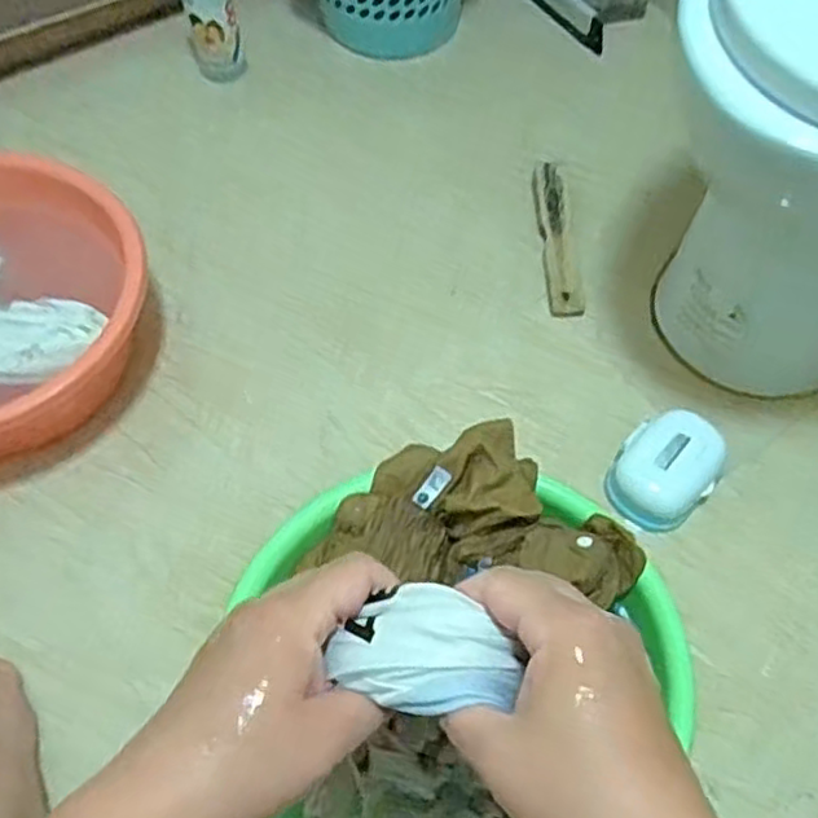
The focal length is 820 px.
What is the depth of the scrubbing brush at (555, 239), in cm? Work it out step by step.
Edge pixels: (543, 161), (569, 318)
Actual span across the view: about 18.8 cm
Span in pixels = sqrt((569 - 543)^2 + (318 - 161)^2) = 159 px
Depth = focal length * actual span / span in pixels = 820 * 18.8 / 159 = 97.0 cm
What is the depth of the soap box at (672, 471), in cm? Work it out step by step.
Edge pixels: (711, 424), (621, 517)
Actual span across the view: about 13.3 cm
Span in pixels = sqrt((711 - 621)^2 + (517 - 424)^2) = 129 px
Depth = focal length * actual span / span in pixels = 820 * 13.3 / 129 = 84.5 cm
